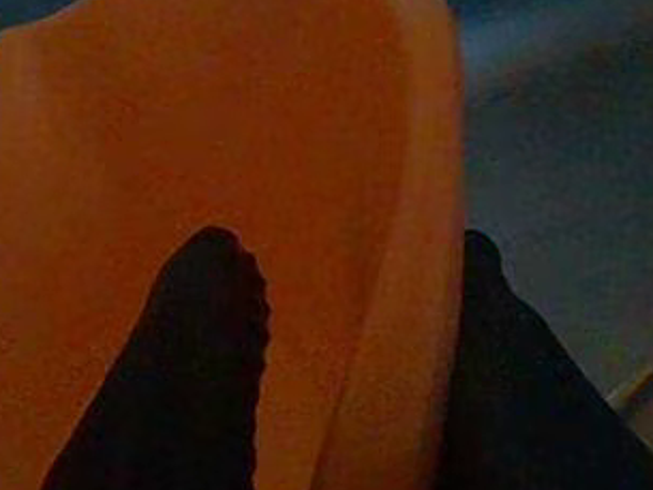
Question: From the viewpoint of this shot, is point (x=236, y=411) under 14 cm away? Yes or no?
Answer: Yes

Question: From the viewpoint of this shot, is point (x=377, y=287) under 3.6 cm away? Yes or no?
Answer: No

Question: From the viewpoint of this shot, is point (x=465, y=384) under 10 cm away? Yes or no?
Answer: Yes

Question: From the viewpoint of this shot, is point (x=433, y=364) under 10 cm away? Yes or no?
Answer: Yes

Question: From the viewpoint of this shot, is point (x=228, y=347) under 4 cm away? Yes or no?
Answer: No

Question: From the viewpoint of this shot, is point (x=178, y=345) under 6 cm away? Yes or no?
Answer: No

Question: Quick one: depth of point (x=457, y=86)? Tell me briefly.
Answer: Depth: 9 cm.

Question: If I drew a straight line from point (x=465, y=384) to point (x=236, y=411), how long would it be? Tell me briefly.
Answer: Estimated: 2 cm.

